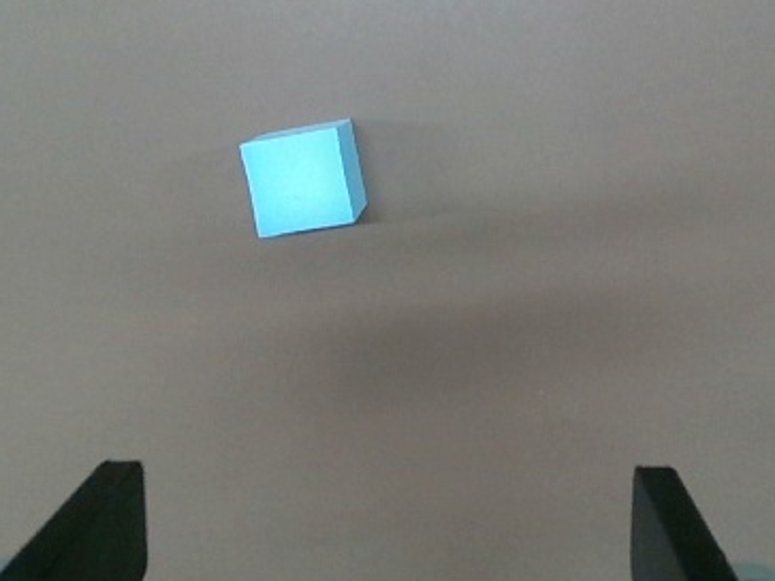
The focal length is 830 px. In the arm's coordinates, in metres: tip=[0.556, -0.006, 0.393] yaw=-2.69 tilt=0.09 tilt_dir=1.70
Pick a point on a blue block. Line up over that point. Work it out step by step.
Blue block: at (302, 171)
Where the gripper would land: (446, 159)
Error right in the picture ≈ -0.085 m
Error up in the picture ≈ 0.005 m
Picture right, in the arm's axes = (cos(yaw), sin(yaw)) = (cos(-2.69), sin(-2.69)) = (-0.900, -0.436)
Picture up, in the arm's axes = (-sin(yaw), cos(yaw)) = (0.436, -0.900)
Move = error right × picture right + error up × picture up = -0.085 × (-0.900, -0.436) + 0.005 × (0.436, -0.900) = (0.079, 0.033) m
Goal = tip + move = (0.556, -0.006) + (0.079, 0.033) = (0.635, 0.027) m
Distance to move = √(0.079² + 0.033²) = 0.086 m
Lined up to begin with (within 0.02 m)? 0.086 ≥ 0.02, so no
